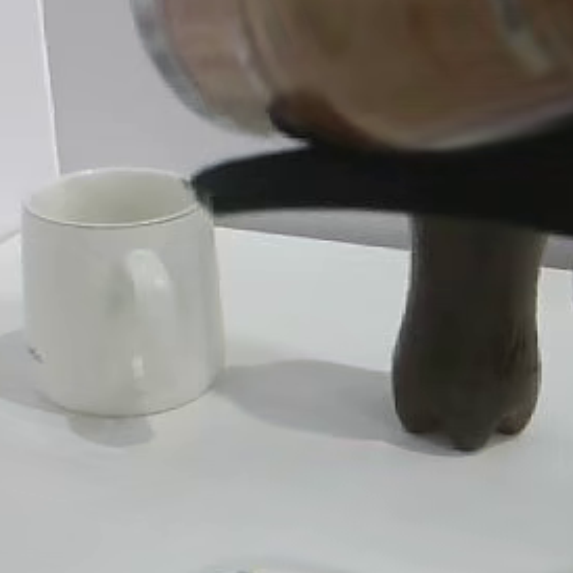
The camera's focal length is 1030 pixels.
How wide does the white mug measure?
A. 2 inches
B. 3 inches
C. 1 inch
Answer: B
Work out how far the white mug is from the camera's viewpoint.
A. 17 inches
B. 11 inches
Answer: A
